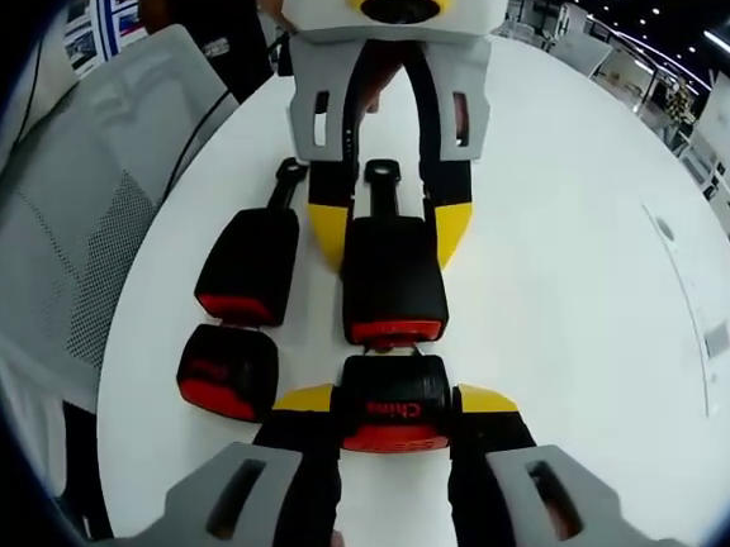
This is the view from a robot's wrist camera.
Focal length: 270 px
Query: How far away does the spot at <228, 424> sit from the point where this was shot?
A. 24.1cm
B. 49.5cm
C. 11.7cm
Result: C
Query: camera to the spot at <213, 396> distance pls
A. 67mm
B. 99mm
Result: B
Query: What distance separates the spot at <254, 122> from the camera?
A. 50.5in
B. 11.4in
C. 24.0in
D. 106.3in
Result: B
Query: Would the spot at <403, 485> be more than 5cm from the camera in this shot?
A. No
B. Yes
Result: B
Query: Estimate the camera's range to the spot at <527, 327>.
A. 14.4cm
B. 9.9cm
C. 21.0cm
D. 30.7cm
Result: A
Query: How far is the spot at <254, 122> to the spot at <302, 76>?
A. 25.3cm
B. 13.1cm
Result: A
